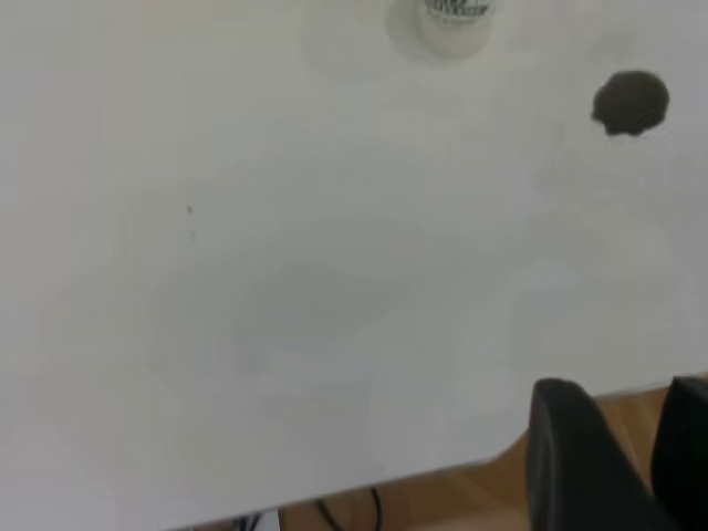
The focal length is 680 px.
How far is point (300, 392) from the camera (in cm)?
47.6
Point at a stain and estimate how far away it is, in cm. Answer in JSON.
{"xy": [631, 104], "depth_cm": 56.0}
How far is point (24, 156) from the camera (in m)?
0.56
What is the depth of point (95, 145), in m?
0.56
